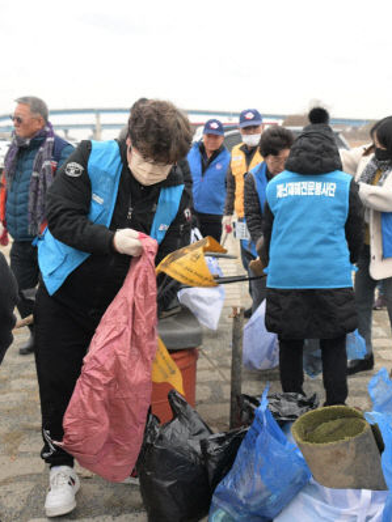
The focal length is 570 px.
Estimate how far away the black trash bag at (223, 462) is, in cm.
260.7
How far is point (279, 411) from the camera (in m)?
2.802
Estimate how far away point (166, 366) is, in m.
2.861
